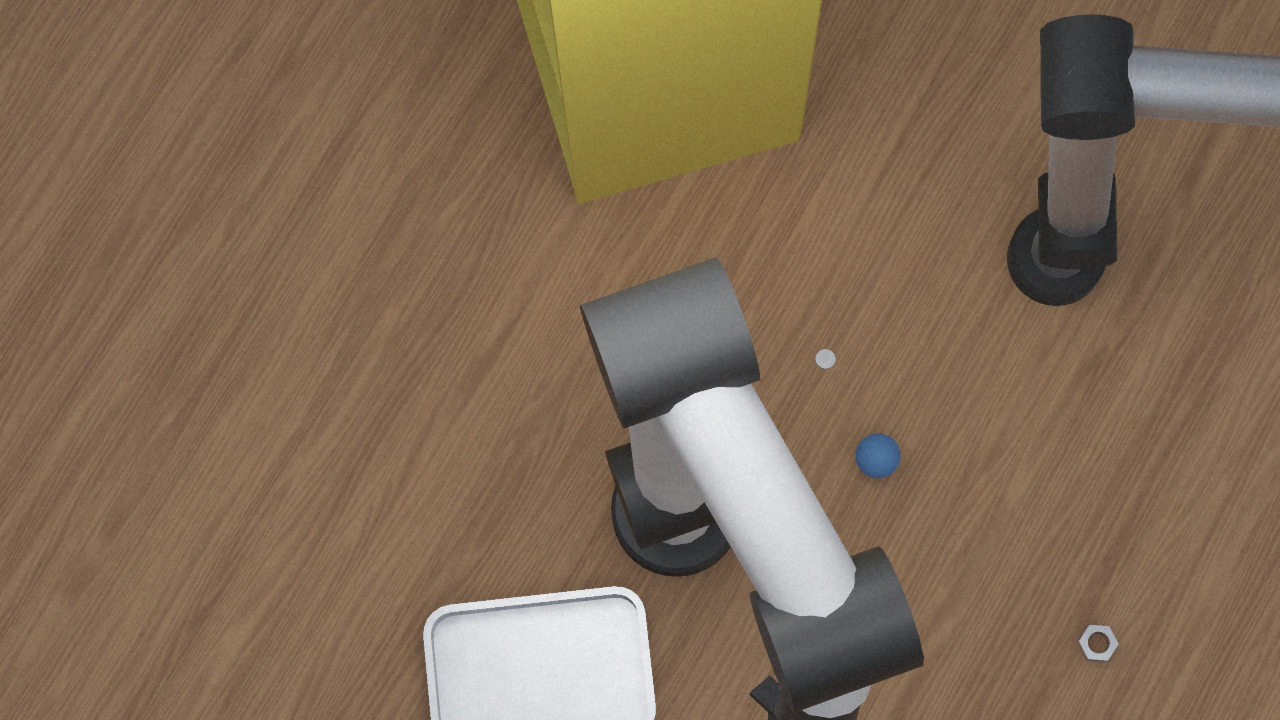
distance camera to the ball seen at x=878, y=455 (feet): 7.9
the nut seen at x=1106, y=635 depth (feet): 7.9
the spot at x=608, y=689 observed depth (feet): 7.9
estimated depth of the spot at x=566, y=467 (feet): 8.0
